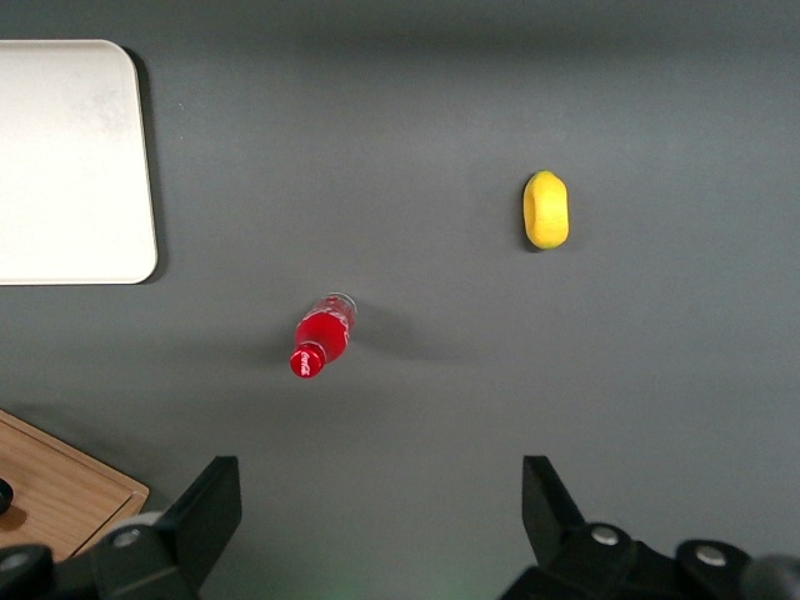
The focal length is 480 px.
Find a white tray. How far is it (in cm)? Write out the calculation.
Location: (69, 163)
Edge pixels: (78, 40), (78, 284)
Span in pixels = 284 - 40 = 244 px
Real span ≈ 27.7 cm
Depth = focal length * real span / span in pixels = 480 * 27.7 / 244 = 54.5 cm
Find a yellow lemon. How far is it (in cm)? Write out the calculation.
Location: (546, 210)
Edge pixels: (545, 170), (545, 249)
Span in pixels = 249 - 170 = 79 px
Real span ≈ 8.7 cm
Depth = focal length * real span / span in pixels = 480 * 8.7 / 79 = 52.9 cm
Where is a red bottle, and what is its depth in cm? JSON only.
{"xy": [324, 336], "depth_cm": 45.0}
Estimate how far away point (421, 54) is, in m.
0.537
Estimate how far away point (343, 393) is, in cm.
61.6
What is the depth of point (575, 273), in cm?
58.7
